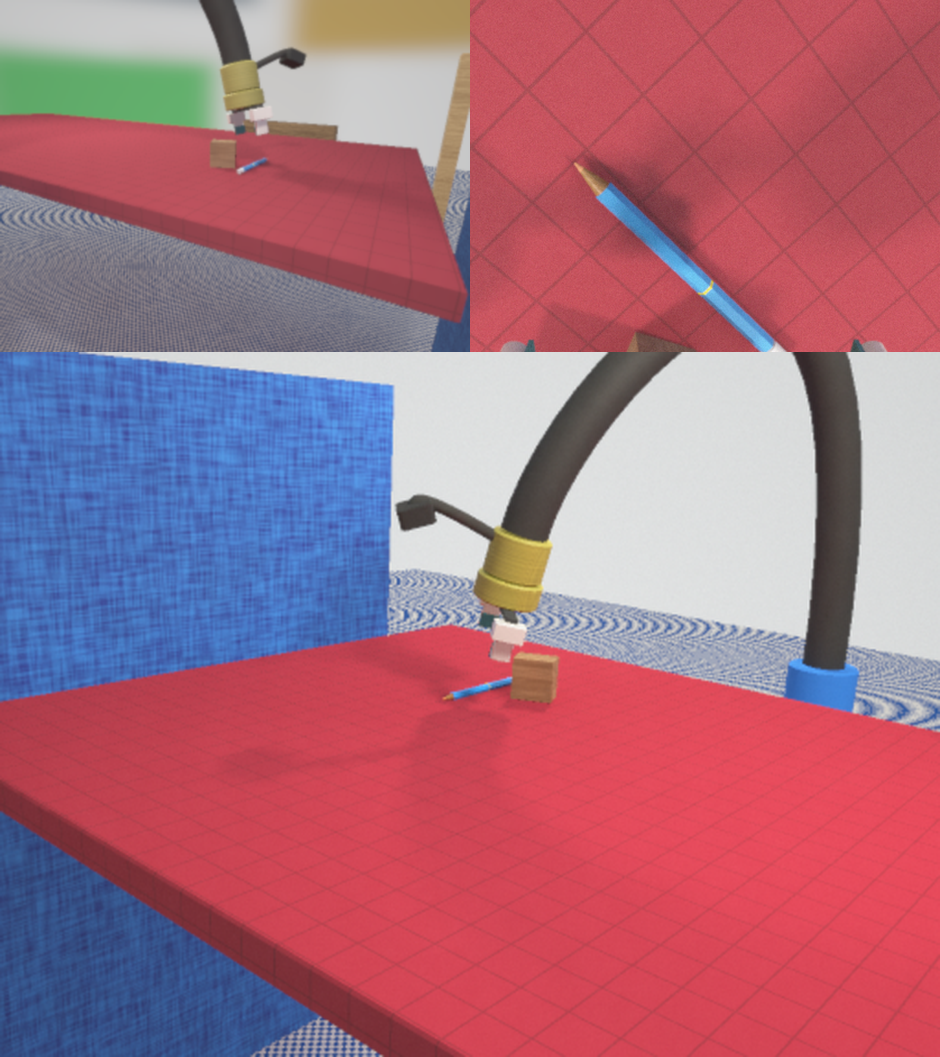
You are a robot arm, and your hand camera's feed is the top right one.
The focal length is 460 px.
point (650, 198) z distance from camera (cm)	20
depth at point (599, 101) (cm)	19
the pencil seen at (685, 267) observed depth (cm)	20
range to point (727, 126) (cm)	20
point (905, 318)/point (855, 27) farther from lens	point (905, 318)
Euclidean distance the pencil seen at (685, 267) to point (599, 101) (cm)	8
